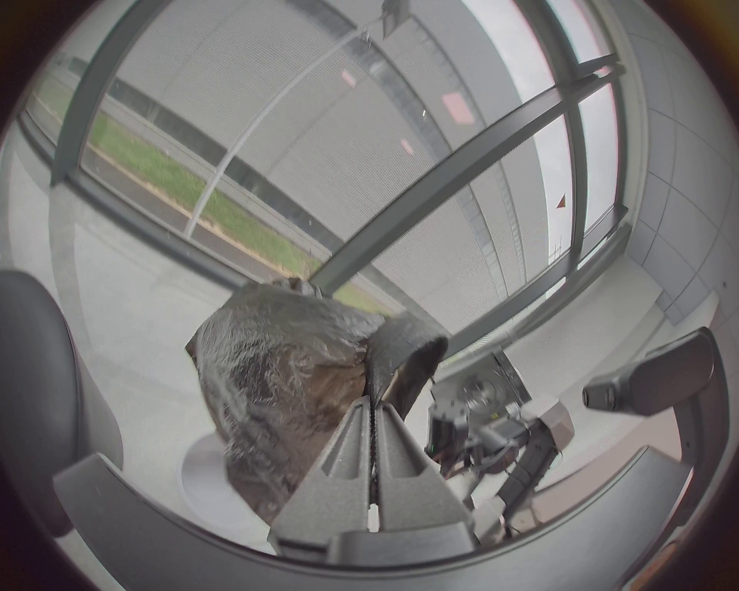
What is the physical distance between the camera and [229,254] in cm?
80.3

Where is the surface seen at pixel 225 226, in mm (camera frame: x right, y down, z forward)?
(-622, -304, 714)

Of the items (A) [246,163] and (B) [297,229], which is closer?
(A) [246,163]

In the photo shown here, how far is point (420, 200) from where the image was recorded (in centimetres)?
75.5

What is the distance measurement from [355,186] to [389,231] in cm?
23.0

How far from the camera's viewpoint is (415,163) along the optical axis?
2.347ft

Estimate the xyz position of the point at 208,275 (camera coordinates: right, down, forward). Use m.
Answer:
(-0.743, -0.098, 0.760)

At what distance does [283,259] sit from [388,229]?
510 mm

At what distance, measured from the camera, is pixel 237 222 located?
0.72m

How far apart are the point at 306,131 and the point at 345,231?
43.9cm

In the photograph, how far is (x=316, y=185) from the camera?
0.70 metres

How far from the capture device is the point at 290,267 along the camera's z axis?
0.94 meters

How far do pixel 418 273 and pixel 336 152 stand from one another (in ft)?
2.43

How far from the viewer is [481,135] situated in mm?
637

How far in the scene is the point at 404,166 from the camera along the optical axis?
2.356 ft

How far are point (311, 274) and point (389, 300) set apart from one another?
48.2cm

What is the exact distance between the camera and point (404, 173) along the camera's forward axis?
73.7cm

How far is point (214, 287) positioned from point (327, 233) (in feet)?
1.92

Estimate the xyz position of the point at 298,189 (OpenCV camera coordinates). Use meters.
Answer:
(-0.281, -0.417, 0.698)
